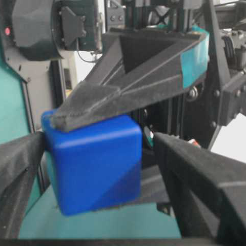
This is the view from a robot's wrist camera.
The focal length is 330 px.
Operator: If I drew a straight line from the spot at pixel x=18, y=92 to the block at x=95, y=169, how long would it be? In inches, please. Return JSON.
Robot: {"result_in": 19.7}
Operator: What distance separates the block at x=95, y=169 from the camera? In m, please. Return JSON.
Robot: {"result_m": 0.146}
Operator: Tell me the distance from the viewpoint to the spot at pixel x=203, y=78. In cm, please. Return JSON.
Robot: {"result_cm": 20.0}
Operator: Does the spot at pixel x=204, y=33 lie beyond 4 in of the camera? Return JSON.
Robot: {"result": true}
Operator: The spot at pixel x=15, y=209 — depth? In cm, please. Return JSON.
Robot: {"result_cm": 12.0}
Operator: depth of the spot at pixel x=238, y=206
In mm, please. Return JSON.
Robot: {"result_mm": 81}
